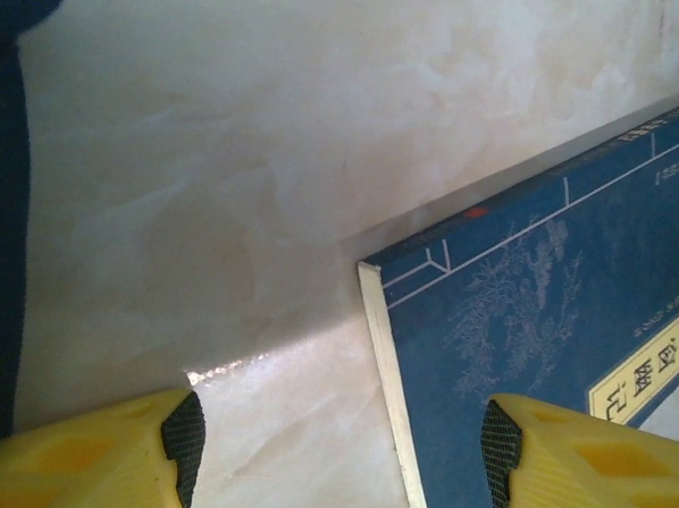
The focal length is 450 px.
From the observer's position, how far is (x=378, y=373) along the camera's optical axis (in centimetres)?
12.1

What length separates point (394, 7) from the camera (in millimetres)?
96

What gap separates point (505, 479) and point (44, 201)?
3.68 inches

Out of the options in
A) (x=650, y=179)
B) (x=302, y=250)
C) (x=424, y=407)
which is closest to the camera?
(x=302, y=250)

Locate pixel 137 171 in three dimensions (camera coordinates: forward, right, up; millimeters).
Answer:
(78, -35, 14)

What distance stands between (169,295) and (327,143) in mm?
45

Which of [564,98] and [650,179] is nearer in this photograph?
[564,98]

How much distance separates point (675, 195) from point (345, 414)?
5.85 inches

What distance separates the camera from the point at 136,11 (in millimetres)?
72

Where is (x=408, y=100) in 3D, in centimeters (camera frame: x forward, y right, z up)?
(10.4, 1.6, 3.6)

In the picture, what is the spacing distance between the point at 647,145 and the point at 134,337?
0.543ft

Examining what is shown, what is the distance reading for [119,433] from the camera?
0.232ft

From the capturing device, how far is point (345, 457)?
4.80 inches

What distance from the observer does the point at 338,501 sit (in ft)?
0.41

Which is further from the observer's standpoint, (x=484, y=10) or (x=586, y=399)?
(x=586, y=399)

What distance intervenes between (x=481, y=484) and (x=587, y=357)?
60 mm

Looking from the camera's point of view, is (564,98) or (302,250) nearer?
(302,250)

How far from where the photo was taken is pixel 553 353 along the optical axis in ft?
0.48

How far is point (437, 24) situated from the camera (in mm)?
103

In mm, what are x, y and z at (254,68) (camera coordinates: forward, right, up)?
(84, -16, 35)

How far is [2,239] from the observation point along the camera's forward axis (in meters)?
0.07

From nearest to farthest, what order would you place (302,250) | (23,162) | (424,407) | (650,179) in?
(23,162) → (302,250) → (424,407) → (650,179)

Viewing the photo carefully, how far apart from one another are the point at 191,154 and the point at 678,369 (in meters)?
0.23
